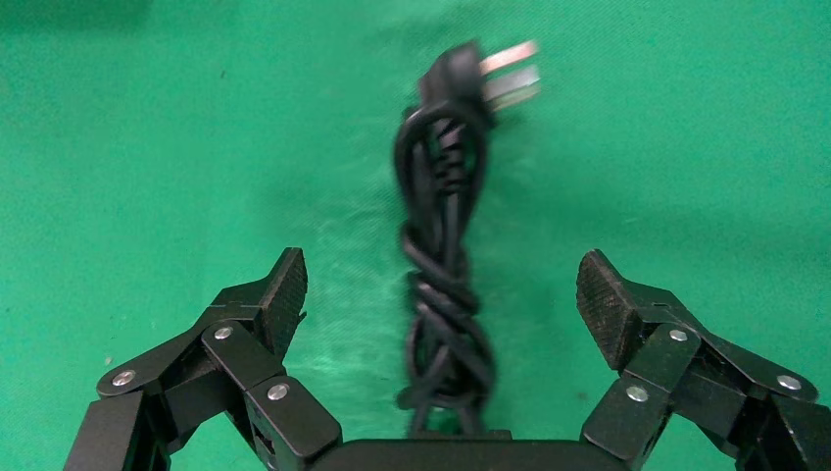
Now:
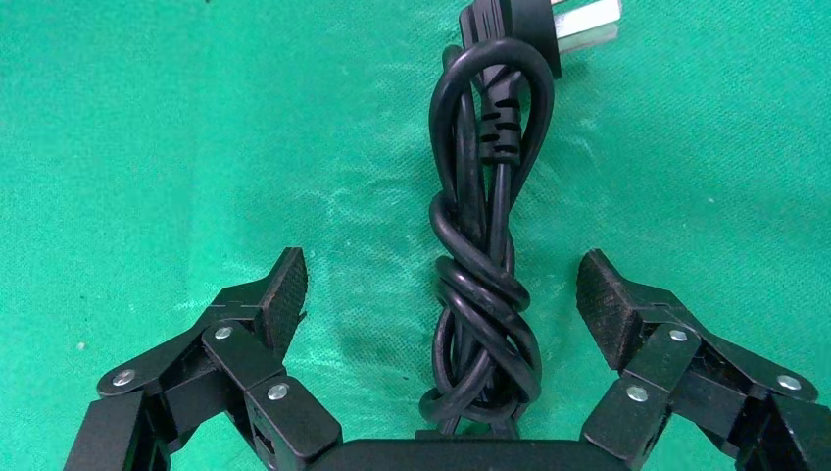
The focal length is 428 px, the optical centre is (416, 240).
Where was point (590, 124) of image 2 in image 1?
[527, 162]
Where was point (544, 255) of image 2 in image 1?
[498, 271]
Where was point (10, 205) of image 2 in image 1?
[54, 240]
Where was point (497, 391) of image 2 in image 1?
[460, 383]
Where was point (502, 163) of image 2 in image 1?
[454, 193]
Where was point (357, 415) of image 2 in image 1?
[348, 415]
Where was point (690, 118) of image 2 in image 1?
[608, 155]
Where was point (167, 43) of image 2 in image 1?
[188, 106]
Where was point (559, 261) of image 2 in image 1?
[512, 275]
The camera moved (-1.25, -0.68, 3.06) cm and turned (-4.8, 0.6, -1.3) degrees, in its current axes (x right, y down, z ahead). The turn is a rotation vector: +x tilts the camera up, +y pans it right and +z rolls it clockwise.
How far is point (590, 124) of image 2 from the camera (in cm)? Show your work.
In image 1: (527, 162)
Lens distortion: small
Without the rotation = (527, 162) rotated by (4.8, -0.6, 1.3) degrees = (526, 127)
Parallax in x = 526 - 590 = -64 px
Pixels from centre = 526 - 416 = 110 px
Depth = (focal length * move right - pixels from centre * move ahead) / parallax = (428 * (-1.25) - 110 * 3.06) / (-64) = (-535 - 336.6) / (-64) = -871.6 / (-64) = 13.6 cm
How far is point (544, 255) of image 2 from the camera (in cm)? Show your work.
In image 1: (498, 271)
Lens distortion: small
Without the rotation = (498, 271) rotated by (4.8, -0.6, 1.3) degrees = (493, 237)
Parallax in x = 493 - 544 = -51 px
Pixels from centre = 493 - 416 = 77 px
Depth = (focal length * move right - pixels from centre * move ahead) / parallax = (428 * (-1.25) - 77 * 3.06) / (-51) = (-535 - 235.62) / (-51) = -770.62 / (-51) = 15.1 cm
